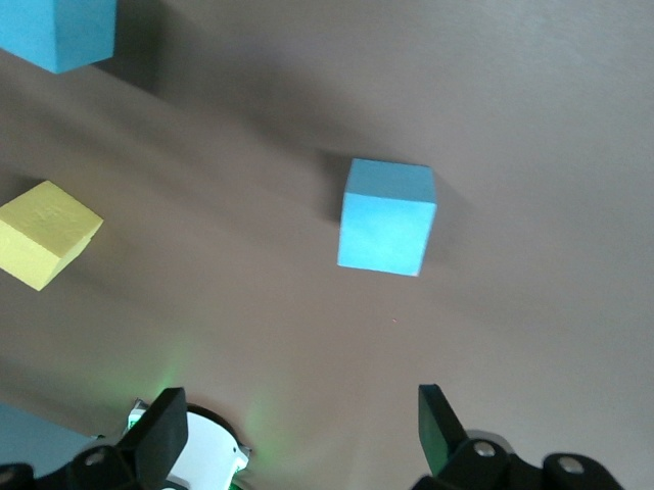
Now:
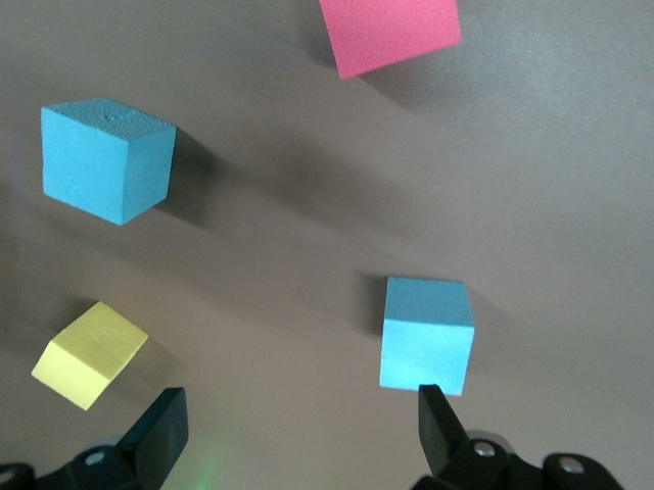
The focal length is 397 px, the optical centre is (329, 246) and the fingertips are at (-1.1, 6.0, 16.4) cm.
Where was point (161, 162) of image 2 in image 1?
[103, 7]
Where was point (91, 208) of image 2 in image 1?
[18, 51]
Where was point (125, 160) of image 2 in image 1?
out of view
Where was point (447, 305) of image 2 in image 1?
[410, 184]
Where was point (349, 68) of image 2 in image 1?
out of view
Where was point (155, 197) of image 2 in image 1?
[99, 50]
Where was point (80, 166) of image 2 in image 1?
out of view
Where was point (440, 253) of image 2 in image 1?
[408, 134]
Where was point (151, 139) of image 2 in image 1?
out of view
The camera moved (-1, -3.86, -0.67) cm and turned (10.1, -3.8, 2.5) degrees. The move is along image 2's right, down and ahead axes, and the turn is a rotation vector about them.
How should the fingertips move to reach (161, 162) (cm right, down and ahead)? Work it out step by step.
Match in image 1: (103, 7)
Lens distortion: small
Corrected for the turn = (103, 7) rotated by (-10.1, 3.8, -2.5) degrees = (145, 108)
Parallax in y = 108 − 162 = -54 px
Pixels from centre = 108 − 246 = -138 px
Depth = (focal length × move down − pixels from centre × move ahead) / parallax = (397 × (-3.86) − (-138) × (-0.67)) / (-54) = (-1532.42 − 92.46) / (-54) = -1624.88 / (-54) = 30.1 cm
Right of the camera = (x − centre x) × depth / focal length = (161 − 329) × 30.1 / 397 = -12.7 cm
Down from the camera = (y − centre y) × depth / focal length = (162 − 246) × 30.1 / 397 = -6.4 cm
Offset = (right, down, depth) − fingertips = (-12.7, -6.4, 30.1) − (-1.1, 6.0, 16.4) = (-11.6, -12.4, 13.7) cm
Would the fingertips close on that exact spot? no
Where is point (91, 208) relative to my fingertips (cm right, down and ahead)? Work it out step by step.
Match in image 1: (18, 51)
Lens distortion: small
Corrected for the turn = (18, 51) rotated by (-10.1, 3.8, -2.5) degrees = (70, 150)
Parallax in y = 150 − 208 = -58 px
Pixels from centre = 150 − 246 = -96 px
Depth = (focal length × move down − pixels from centre × move ahead) / parallax = (397 × (-3.86) − (-96) × (-0.67)) / (-58) = (-1532.42 − 64.32) / (-58) = -1596.74 / (-58) = 27.5 cm
Right of the camera ≈ -16.7 cm
Down from the camera ≈ -2.7 cm
Offset = (right, down, depth) − fingertips = (-16.7, -2.7, 27.5) − (-1.1, 6.0, 16.4) = (-15.6, -8.7, 11.1) cm
Would the fingertips close on that exact spot? no
